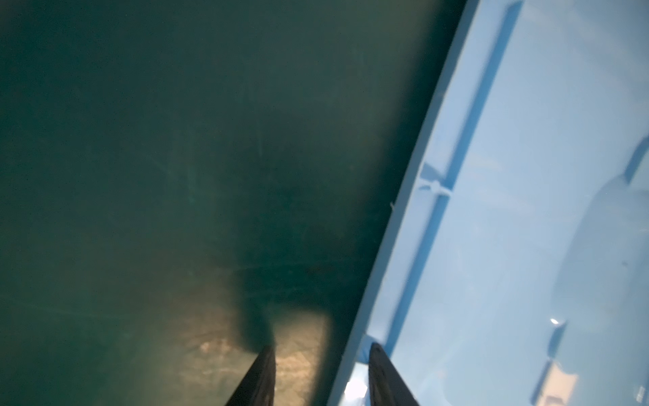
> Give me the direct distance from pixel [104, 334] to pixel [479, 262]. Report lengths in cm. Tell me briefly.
I get 16.7 cm.
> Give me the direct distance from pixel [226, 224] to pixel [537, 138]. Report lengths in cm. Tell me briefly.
I get 14.6 cm.
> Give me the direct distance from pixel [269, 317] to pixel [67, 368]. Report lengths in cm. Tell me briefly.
I get 8.2 cm.
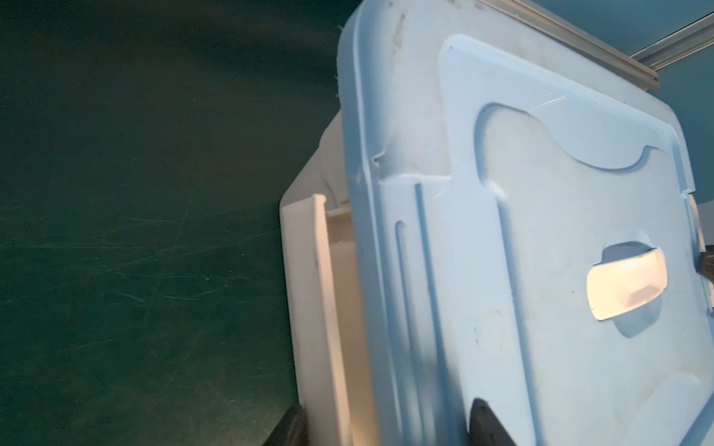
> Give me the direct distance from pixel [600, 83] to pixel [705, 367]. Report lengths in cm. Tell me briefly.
I get 19.8 cm.
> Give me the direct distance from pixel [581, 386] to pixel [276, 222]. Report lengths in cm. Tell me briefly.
I get 21.0 cm.
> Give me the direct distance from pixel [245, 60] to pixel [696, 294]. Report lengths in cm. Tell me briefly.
I get 37.3 cm.
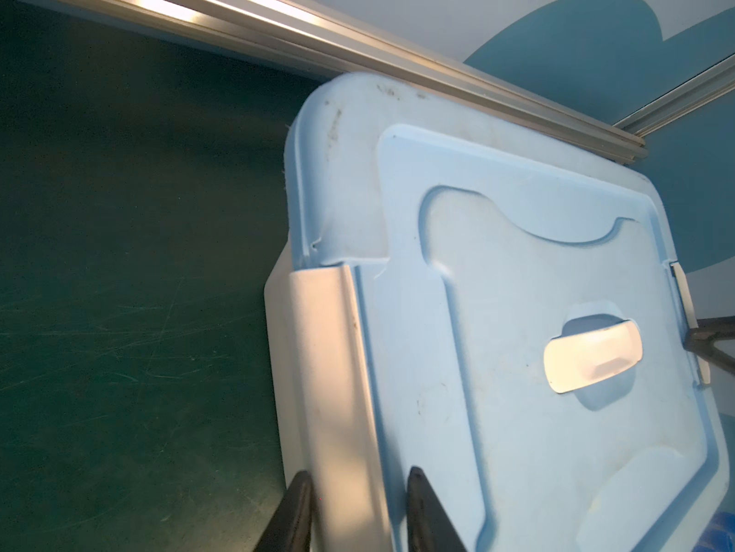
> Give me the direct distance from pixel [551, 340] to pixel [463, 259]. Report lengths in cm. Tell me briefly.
I get 6.4 cm.
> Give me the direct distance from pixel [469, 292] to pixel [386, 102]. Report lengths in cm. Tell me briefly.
I get 7.7 cm.
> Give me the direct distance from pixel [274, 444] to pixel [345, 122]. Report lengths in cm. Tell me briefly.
I get 22.5 cm.
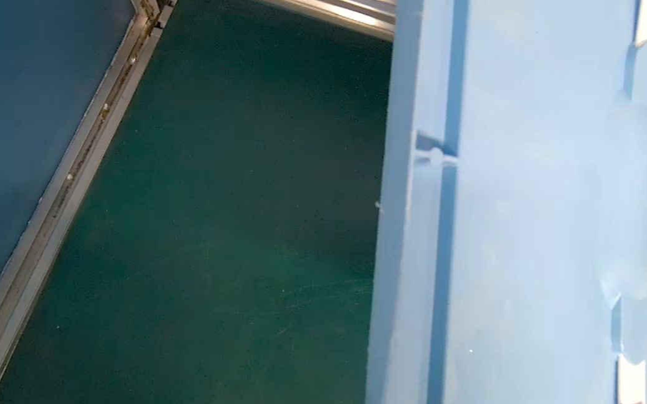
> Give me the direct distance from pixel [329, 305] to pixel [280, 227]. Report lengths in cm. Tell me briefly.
I get 7.4 cm.
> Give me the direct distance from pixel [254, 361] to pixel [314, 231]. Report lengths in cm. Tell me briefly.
I get 10.5 cm.
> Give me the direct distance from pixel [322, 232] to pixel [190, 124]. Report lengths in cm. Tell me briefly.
I get 15.1 cm.
